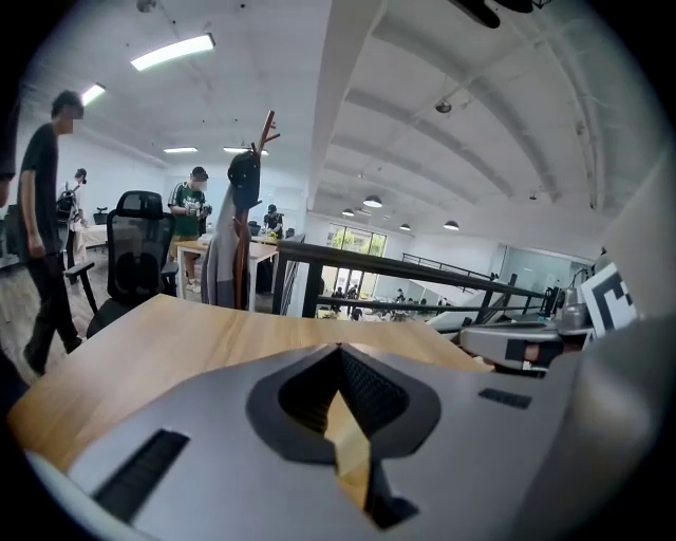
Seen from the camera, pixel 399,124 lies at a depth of 7.8 feet.
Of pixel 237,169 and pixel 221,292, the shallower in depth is pixel 237,169.
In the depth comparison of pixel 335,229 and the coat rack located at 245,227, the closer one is the coat rack located at 245,227.
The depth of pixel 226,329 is 1.3 feet.
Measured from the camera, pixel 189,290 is 5.6 feet away.
